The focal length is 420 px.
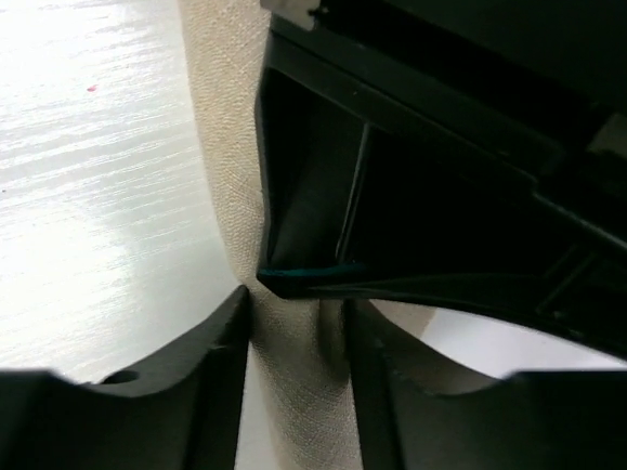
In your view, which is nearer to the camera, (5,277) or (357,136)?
(357,136)

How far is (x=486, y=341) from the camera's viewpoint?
7.89 inches

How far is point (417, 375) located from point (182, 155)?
0.105m

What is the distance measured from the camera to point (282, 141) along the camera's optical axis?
0.093 meters

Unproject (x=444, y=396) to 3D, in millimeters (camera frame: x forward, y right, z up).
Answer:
(45, 14, -17)

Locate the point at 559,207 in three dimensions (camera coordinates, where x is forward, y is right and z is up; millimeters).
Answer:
(56, 32, 4)

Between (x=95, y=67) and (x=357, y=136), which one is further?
(x=95, y=67)

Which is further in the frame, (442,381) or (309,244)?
(309,244)

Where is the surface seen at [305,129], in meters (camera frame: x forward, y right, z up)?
(0.089, -0.002, 0.022)

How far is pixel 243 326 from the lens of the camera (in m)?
0.120

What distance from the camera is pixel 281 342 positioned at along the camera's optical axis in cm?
14.9

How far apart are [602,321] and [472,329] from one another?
0.139 metres

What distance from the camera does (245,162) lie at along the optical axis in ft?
0.445

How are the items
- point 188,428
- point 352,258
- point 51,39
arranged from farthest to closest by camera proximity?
point 51,39, point 352,258, point 188,428

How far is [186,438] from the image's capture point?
0.207 feet

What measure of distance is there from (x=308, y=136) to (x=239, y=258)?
0.067m

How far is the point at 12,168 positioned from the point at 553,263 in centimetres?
14.5

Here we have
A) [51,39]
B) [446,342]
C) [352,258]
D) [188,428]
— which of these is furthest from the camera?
[446,342]

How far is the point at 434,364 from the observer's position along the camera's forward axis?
0.263 ft

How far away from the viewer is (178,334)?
152 mm

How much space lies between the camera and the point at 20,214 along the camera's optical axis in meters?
0.129

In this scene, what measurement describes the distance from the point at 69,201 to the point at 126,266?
2.8cm

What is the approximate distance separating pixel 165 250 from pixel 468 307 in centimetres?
10.4
